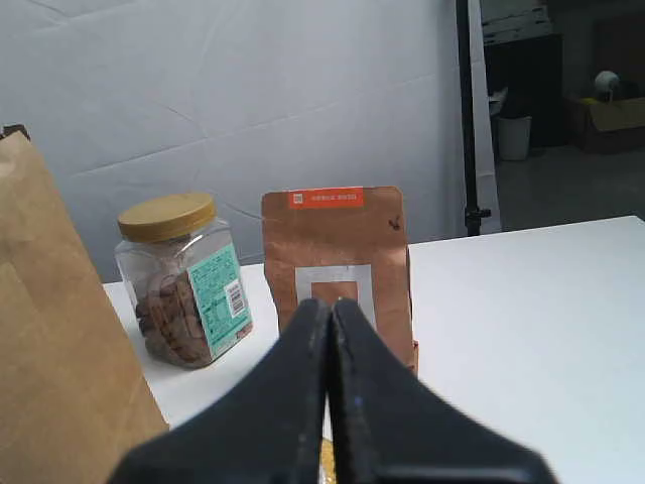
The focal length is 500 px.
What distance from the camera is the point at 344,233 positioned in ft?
1.425

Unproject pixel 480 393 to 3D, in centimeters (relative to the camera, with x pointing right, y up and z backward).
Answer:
(13.6, -14.8, -42.9)

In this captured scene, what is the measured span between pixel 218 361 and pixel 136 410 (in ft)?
0.414

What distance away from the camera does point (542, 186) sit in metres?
3.137

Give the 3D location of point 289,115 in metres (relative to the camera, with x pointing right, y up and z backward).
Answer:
(-0.061, 0.200, -0.940)

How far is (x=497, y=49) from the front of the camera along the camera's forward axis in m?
3.529

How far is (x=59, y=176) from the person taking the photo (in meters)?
1.004

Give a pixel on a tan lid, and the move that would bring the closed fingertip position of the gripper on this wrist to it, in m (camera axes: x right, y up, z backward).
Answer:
(167, 217), offset (-0.152, 0.038, -0.367)

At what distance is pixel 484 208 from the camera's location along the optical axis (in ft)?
3.149

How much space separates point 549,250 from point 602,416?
11.73 inches

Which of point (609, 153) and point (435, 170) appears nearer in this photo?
point (435, 170)

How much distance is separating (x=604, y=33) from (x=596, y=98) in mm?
445

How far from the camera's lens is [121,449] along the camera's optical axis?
0.368 meters

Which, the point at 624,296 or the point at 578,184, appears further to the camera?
the point at 578,184

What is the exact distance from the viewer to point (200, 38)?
0.905 m

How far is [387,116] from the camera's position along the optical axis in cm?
93.1

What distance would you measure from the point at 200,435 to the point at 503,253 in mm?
652

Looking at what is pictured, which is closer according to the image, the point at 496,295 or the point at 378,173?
the point at 496,295
